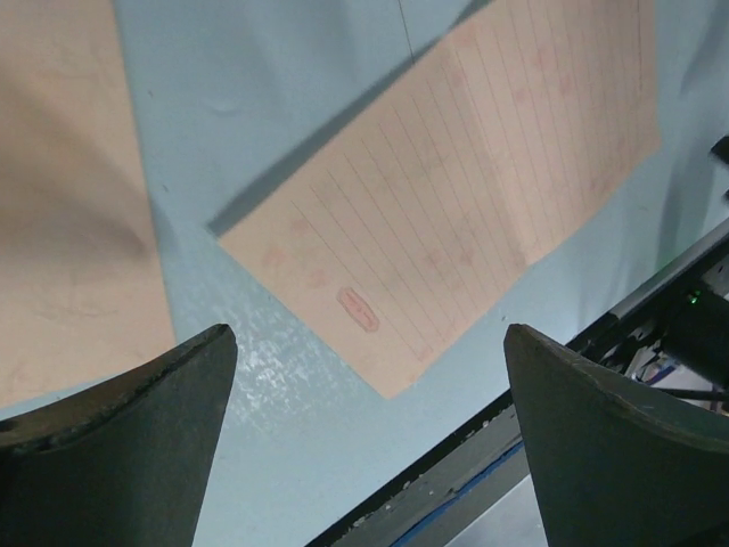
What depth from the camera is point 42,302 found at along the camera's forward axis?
0.141 metres

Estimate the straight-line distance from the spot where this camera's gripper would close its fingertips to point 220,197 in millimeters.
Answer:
64

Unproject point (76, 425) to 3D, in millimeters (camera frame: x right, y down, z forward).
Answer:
(-45, 24, 76)

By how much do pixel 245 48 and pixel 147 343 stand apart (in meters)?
0.099

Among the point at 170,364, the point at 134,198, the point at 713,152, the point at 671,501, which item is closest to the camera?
the point at 671,501

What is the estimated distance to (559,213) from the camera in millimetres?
256

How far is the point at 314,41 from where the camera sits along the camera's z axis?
0.479 feet

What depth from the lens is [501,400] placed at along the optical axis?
12.91 inches

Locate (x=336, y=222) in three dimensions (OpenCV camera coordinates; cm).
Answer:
(-1.0, -1.9, 18.3)

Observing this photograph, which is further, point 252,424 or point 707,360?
point 707,360

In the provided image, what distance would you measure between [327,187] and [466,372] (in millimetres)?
159

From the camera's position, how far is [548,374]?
0.372 ft

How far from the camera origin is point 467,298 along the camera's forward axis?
250 millimetres

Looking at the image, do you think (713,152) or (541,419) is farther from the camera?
(713,152)

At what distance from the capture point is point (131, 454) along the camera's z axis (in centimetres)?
8.8

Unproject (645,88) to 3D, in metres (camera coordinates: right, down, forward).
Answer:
(0.141, -0.093, 0.242)

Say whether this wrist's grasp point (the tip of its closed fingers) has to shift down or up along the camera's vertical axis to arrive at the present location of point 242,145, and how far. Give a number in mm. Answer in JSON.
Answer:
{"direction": "up", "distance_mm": 58}

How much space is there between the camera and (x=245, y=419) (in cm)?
20.9

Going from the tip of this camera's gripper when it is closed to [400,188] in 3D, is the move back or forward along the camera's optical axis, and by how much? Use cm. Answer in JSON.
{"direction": "forward", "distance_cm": 4.2}

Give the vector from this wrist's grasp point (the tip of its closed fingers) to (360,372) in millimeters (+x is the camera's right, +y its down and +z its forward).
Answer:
(-3, 27, 84)

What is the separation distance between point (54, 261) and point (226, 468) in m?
0.123

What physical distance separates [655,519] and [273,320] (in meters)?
0.144

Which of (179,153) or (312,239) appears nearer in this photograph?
(179,153)

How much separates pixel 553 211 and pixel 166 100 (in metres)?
0.193

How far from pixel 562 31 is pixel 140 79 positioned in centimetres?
16.1

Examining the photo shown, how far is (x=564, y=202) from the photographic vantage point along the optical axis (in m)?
0.253

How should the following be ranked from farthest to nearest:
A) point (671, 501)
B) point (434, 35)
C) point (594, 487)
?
point (434, 35), point (594, 487), point (671, 501)
